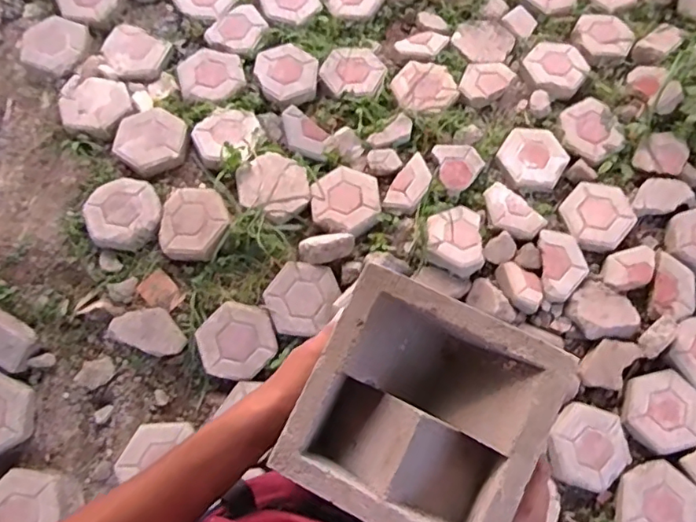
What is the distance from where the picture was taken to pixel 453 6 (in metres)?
1.850

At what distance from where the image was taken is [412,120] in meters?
1.688

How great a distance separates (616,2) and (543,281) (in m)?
1.102

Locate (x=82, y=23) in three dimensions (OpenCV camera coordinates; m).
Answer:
(-0.843, -0.762, 1.822)

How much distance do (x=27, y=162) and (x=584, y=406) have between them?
170.0 cm

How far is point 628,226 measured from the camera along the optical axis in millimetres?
1529

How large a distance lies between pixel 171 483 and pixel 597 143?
1612mm

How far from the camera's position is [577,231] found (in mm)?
1557

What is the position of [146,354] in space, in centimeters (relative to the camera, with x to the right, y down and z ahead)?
(-53.1, 24.9, 149.8)

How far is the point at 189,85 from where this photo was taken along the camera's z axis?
172.7 centimetres

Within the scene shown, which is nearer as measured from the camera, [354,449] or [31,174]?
[354,449]

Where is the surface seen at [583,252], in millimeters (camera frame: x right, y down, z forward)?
(685, -24, 1537)

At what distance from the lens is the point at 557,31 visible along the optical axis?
1.831 metres

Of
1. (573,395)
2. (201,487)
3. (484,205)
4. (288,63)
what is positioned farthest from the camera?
(288,63)

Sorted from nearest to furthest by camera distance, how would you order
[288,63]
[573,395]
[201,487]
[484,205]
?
1. [201,487]
2. [573,395]
3. [484,205]
4. [288,63]

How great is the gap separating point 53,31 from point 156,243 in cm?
82.8

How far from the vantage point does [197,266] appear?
1540 millimetres

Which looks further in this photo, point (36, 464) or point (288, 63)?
point (288, 63)

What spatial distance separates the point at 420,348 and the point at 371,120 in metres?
1.301

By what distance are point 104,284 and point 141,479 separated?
3.864 ft

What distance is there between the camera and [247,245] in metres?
1.539

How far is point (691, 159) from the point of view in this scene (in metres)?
1.645

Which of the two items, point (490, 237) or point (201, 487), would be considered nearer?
point (201, 487)
